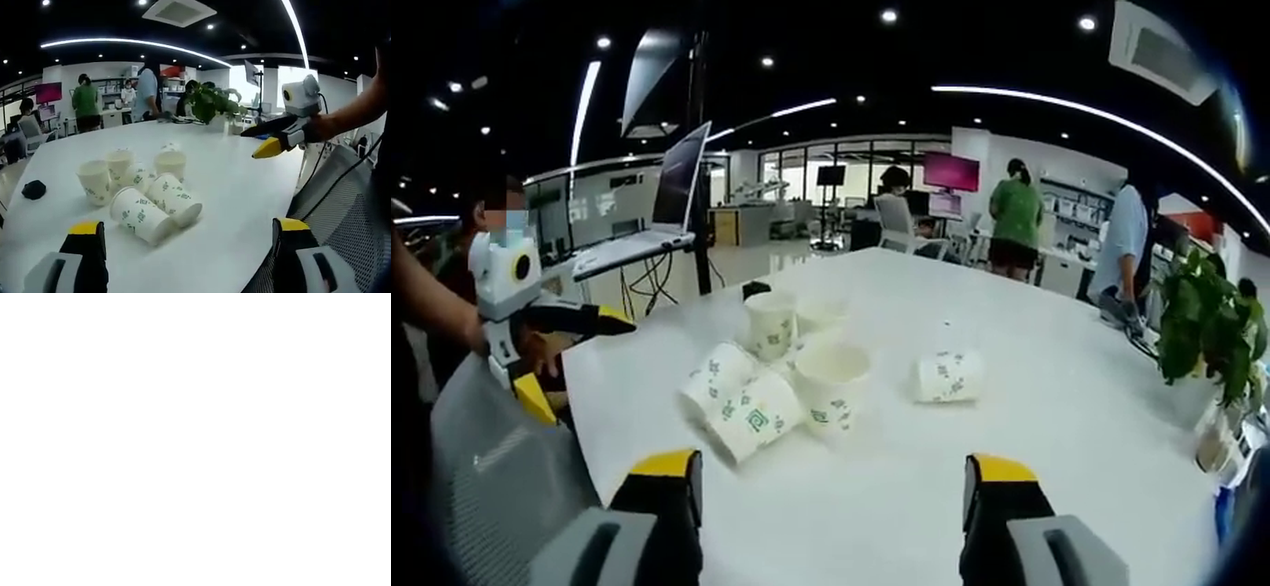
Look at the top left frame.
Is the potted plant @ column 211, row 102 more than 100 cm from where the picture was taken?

Nope

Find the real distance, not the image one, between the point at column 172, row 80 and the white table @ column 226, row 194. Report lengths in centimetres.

Roughly 627.2 cm

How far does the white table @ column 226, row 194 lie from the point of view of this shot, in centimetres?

Roughly 32.5 cm

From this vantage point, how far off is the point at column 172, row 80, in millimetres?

Roughly 5792 mm

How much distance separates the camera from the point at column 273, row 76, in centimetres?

Roughly 473.9 cm

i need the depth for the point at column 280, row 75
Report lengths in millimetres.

Roughly 4551 mm

